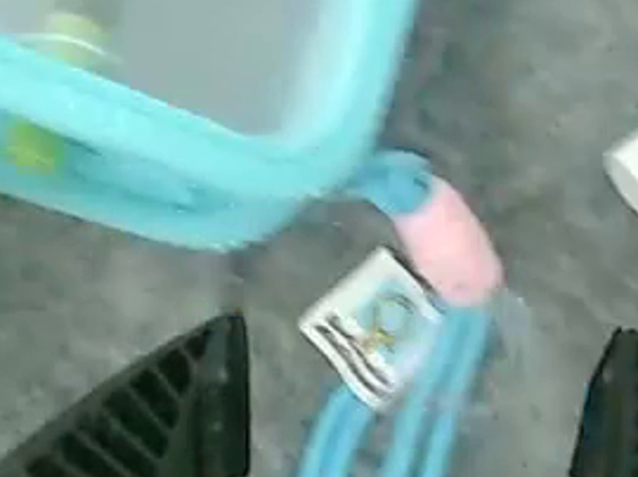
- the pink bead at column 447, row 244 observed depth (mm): 215
